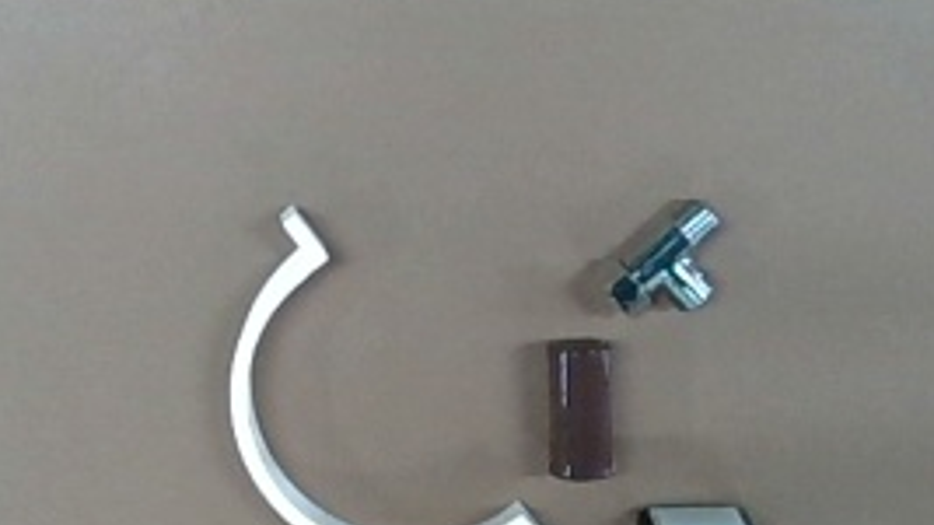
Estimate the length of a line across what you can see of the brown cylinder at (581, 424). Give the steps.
Actual size ≈ 6.2 cm
Edges: (578, 340), (583, 476)
Size in pixels = √((583 - 578)² + (476 - 340)²) = 136 px
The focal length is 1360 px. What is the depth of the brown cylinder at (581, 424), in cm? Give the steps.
Distance = focal length · actual size / size in pixels = 1360 · 6.2 / 136 = 62.0 cm
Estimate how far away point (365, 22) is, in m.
0.612
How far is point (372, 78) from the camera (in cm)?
61.6
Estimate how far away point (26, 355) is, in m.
0.645
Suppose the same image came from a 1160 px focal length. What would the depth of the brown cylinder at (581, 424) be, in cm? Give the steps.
Distance = focal length · actual size / size in pixels = 1160 · 6.2 / 136 = 52.9 cm
